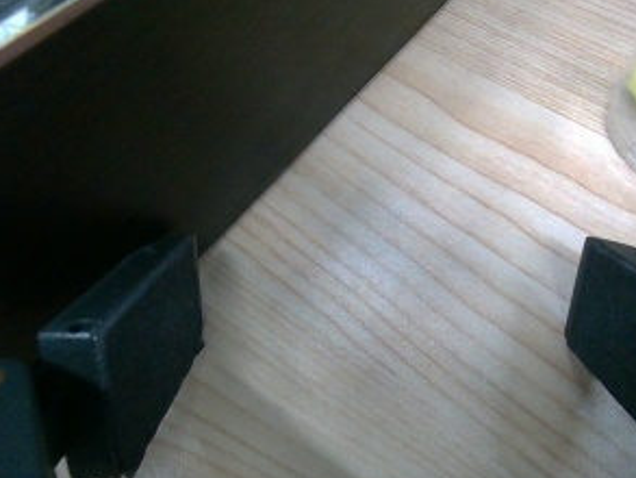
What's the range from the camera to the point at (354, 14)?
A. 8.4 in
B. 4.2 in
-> B
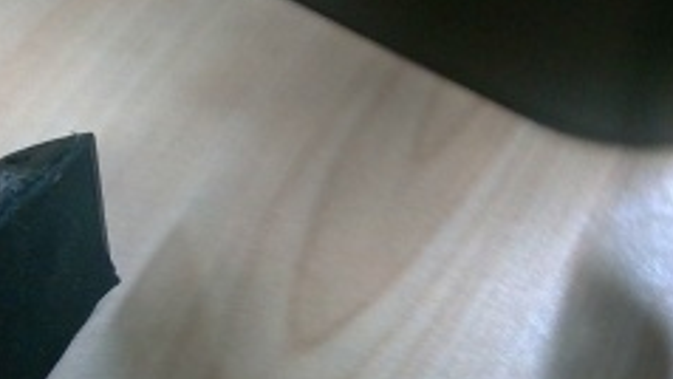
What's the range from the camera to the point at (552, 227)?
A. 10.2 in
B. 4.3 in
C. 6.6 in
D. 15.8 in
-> B
